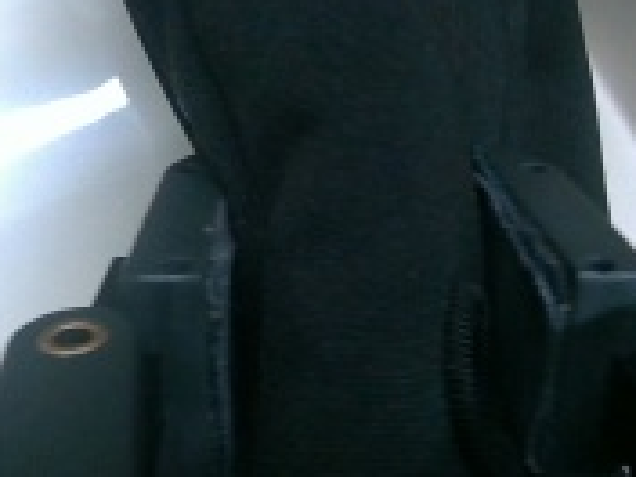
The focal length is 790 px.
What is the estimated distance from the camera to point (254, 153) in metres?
0.092

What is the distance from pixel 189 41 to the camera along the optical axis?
96mm

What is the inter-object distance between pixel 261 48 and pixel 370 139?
0.056 ft

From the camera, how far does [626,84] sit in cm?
19.4

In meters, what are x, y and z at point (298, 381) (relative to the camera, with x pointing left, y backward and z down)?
(0.002, -0.084, 0.015)

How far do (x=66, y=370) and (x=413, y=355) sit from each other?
0.036 metres

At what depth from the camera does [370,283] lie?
0.279ft

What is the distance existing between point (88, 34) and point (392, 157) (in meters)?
0.102

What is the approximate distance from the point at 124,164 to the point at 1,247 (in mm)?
30

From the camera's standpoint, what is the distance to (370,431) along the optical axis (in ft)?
0.273

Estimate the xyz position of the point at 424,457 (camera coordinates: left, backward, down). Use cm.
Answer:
(-1.1, -8.3, 2.3)

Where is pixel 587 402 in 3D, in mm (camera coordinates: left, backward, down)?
(-27, -81, 17)

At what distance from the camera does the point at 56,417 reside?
61mm

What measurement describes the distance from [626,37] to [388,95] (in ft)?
0.413

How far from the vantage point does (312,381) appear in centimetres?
8.4

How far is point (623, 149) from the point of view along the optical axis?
7.49 inches

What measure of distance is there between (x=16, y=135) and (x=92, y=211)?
0.023m

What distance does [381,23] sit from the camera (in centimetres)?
9.3
